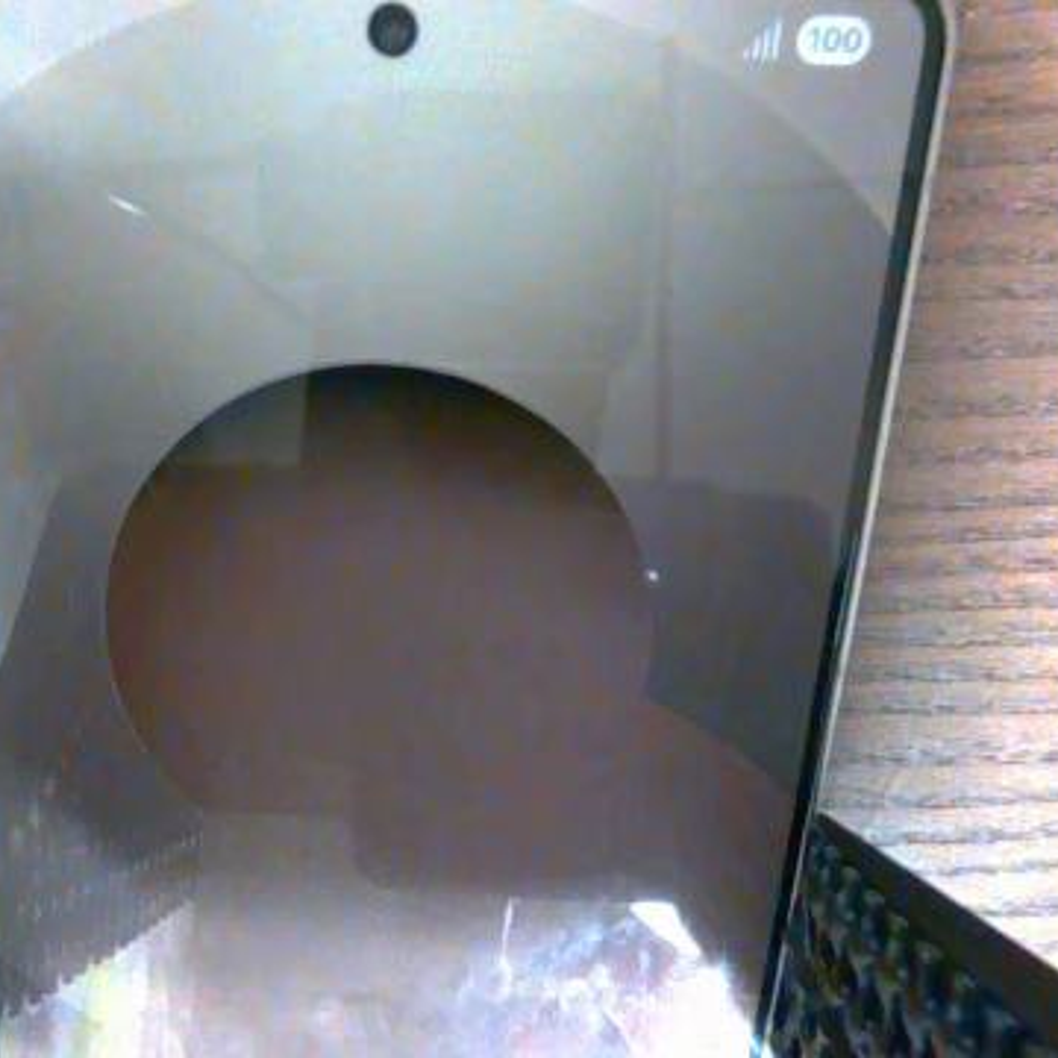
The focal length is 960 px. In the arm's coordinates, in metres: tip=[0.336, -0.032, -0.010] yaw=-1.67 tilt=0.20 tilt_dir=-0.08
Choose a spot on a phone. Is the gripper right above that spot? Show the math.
Phone: pixel (392, 442)
Spot straight below the gripper: (389, 868)
Gap right in the image ≈ 0.001 m
Gap up in the image ≈ 0.044 m
Image right, in the arm's axes = (cos(yaw), sin(yaw)) = (cos(-1.67), sin(-1.67)) = (-0.099, -0.995)
Image up, in the arm's axes = (-sin(yaw), cos(yaw)) = (0.995, -0.099)
Move = gap right × image right + gap up × image up = 0.001 × (-0.099, -0.995) + 0.044 × (0.995, -0.099) = (0.044, -0.005) m
New position = tip + move = (0.336, -0.032) + (0.044, -0.005) = (0.380, -0.037) m
Distance to move = √(0.044² + (-0.005)²) = 0.044 m
Lined up (within 0.02 m)? 0.044 ≥ 0.02, so no
